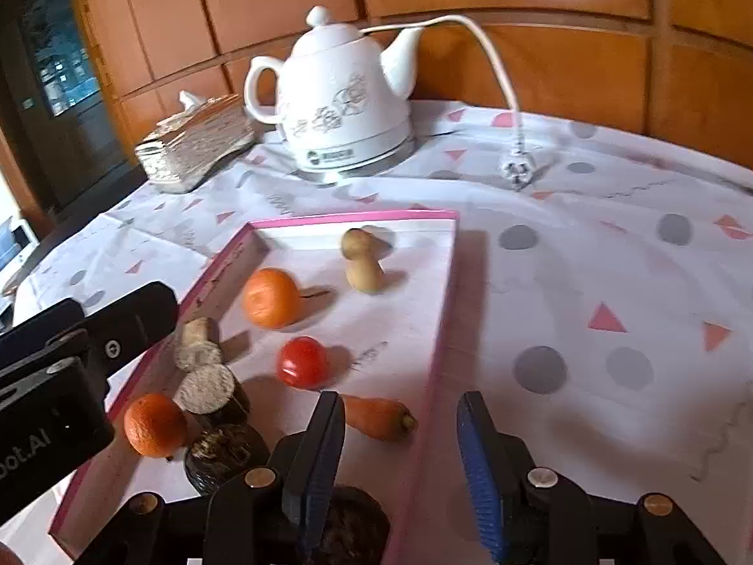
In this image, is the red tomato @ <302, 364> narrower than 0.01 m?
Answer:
No
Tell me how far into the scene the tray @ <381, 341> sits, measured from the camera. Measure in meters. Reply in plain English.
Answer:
The z-distance from the camera to the tray @ <381, 341> is 0.24 m.
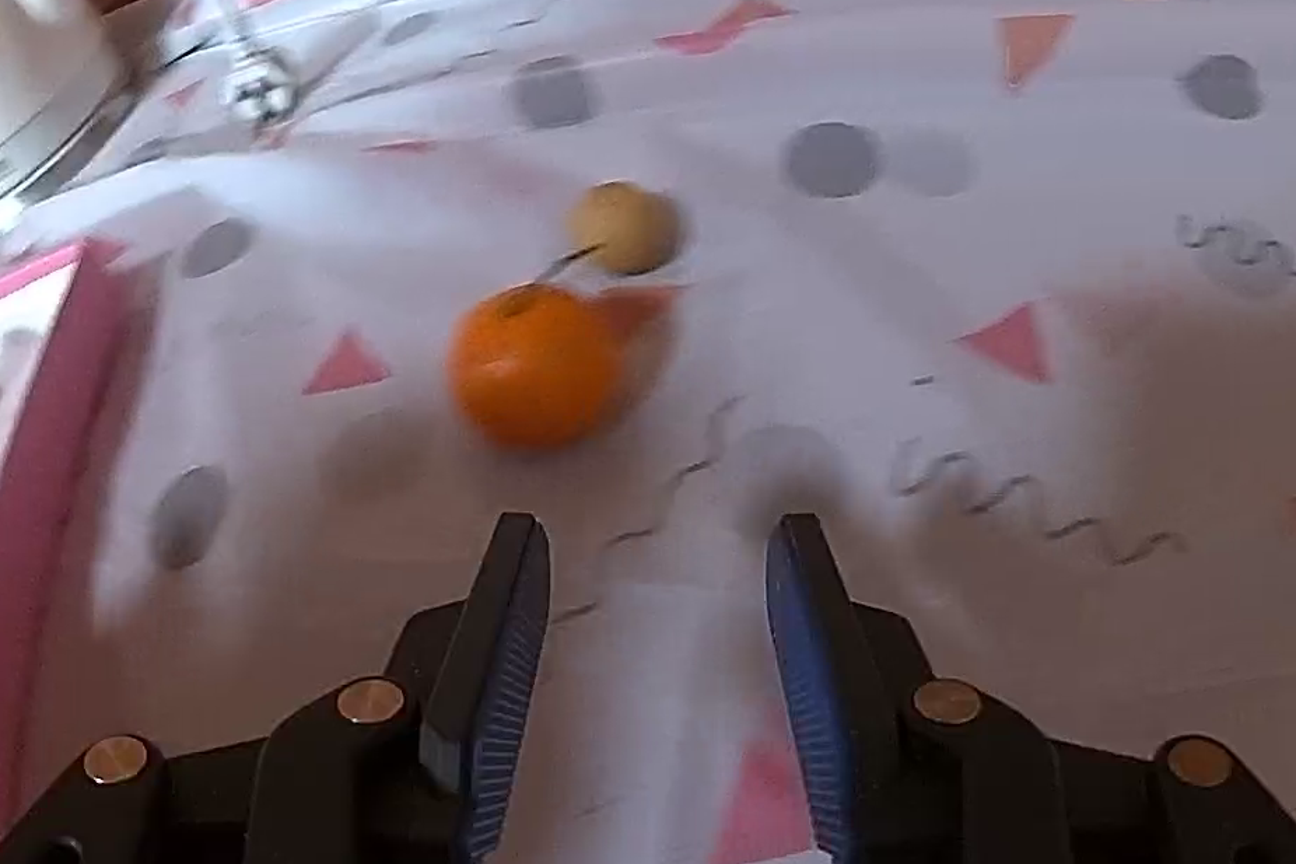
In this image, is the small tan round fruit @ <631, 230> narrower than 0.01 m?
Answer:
No
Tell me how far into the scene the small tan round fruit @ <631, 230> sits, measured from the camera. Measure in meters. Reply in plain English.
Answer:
The z-distance from the camera to the small tan round fruit @ <631, 230> is 0.23 m.
